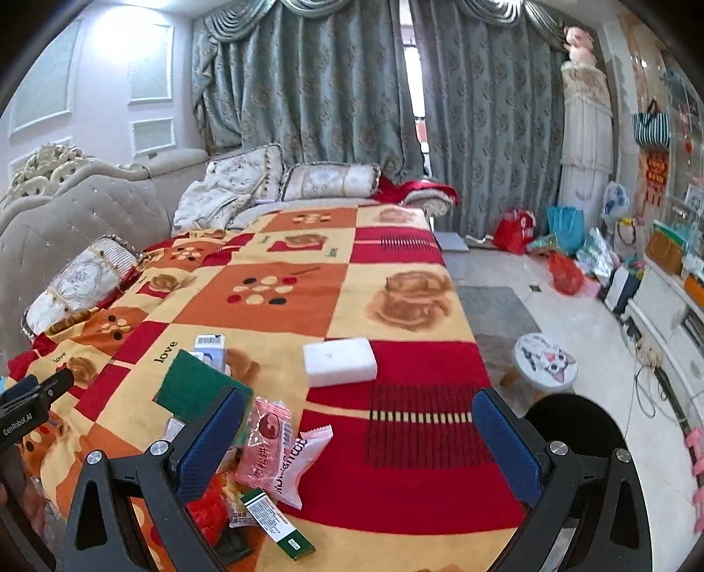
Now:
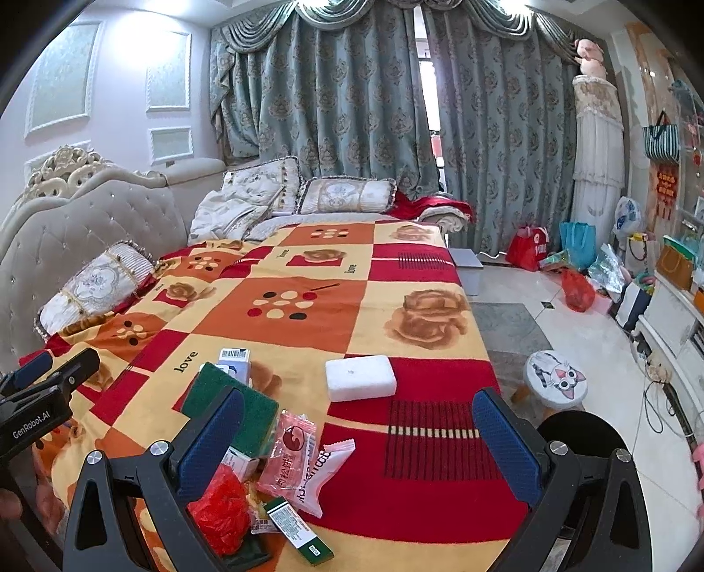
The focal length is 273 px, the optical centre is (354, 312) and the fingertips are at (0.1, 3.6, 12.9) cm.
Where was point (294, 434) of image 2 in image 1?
[270, 422]
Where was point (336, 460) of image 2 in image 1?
[314, 447]
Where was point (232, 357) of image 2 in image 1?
[207, 344]
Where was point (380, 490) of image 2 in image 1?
[361, 479]
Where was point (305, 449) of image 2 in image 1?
[280, 436]
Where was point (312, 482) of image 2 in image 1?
[289, 471]
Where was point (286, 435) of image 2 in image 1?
[262, 423]
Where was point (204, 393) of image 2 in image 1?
[179, 381]
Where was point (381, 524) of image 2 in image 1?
[364, 516]
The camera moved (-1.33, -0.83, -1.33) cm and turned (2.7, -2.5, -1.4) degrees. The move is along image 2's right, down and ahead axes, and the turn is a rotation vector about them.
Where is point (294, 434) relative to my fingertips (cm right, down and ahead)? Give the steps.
Match in image 1: (270, 422)
Lens distortion: too large to triangulate
Estimated depth ~ 25.0 cm
Right of the camera ~ -6.0 cm
Down from the camera ~ 12.3 cm
Offset = (right, down, depth) - fingertips = (-6.0, 12.3, 25.0) - (0.1, 3.6, 12.9) = (-6.1, 8.7, 12.1) cm
Between the fingers? no
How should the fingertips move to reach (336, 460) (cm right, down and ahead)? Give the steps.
Match in image 1: (314, 447)
Lens distortion: too large to triangulate
Estimated depth ~ 23.8 cm
Right of the camera ~ -1.7 cm
Down from the camera ~ 14.3 cm
Offset = (right, down, depth) - fingertips = (-1.7, 14.3, 23.8) - (0.1, 3.6, 12.9) = (-1.8, 10.7, 10.9) cm
Between the fingers? no
